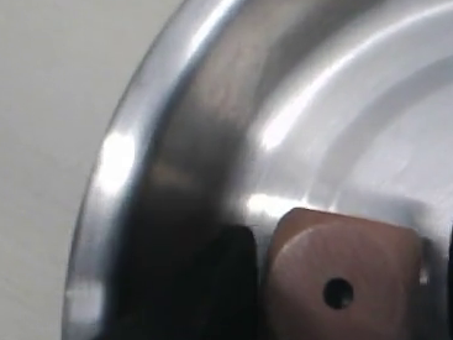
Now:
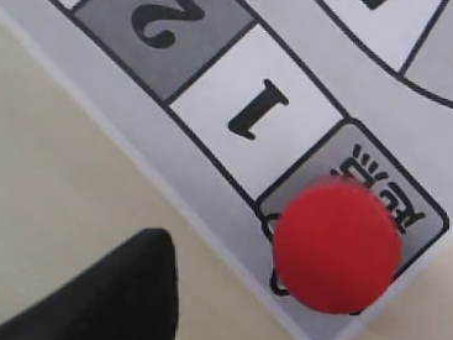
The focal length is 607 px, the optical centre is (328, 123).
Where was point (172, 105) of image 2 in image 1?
out of view
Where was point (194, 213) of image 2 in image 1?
out of view
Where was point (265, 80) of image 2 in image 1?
out of view
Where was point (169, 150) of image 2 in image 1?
out of view
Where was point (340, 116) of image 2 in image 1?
out of view
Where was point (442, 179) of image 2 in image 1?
out of view
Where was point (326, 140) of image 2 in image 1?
out of view
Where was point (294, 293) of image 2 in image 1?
out of view
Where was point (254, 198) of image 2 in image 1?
out of view
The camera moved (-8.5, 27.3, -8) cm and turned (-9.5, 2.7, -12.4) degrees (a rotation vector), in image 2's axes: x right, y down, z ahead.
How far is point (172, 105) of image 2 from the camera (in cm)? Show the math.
Same point in image 1: out of view, so can't triangulate
Depth ≈ 21.8 cm
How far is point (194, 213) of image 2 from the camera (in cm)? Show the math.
Same point in image 1: out of view, so can't triangulate
Depth ≈ 21.6 cm
